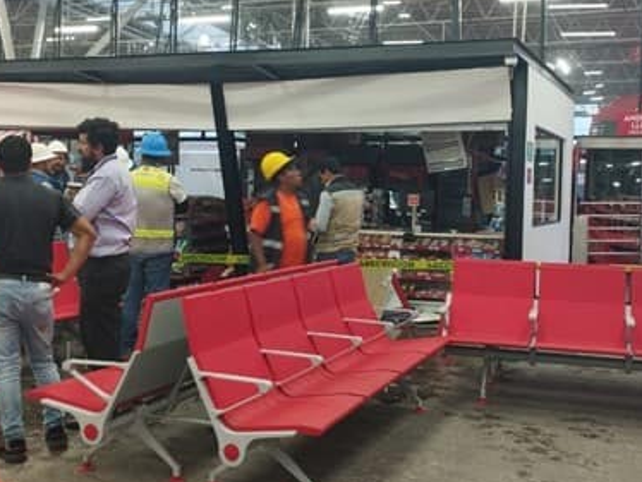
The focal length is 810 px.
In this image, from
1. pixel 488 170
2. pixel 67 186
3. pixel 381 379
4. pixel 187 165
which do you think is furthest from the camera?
pixel 187 165

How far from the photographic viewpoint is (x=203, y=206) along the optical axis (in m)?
10.3

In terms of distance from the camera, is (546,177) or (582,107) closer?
(546,177)

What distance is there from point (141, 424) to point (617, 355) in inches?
140

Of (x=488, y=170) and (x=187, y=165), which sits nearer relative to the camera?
(x=488, y=170)

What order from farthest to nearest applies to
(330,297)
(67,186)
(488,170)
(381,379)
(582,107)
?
(582,107)
(488,170)
(67,186)
(330,297)
(381,379)

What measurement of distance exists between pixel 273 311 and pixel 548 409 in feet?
7.66

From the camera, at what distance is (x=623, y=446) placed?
5.18 meters

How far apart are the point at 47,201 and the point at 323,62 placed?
166 inches

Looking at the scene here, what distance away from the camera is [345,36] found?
25214 mm

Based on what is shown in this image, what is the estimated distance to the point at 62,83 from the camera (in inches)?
377

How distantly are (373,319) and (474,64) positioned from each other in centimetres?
295

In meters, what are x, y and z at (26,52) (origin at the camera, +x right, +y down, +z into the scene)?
(-9.63, -6.18, 26.19)

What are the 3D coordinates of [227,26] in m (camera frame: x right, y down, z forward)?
(-2.97, -6.80, 25.41)

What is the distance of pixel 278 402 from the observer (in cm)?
451

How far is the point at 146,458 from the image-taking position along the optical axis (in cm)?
471

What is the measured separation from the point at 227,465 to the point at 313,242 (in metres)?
3.47

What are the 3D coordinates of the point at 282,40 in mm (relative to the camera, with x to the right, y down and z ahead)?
(-1201, -6242, 24948)

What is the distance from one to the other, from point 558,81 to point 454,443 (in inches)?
236

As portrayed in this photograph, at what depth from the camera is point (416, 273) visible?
9.24 meters

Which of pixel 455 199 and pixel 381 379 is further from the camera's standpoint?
pixel 455 199

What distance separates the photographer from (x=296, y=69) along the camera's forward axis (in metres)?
8.47

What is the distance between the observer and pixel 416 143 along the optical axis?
11633mm
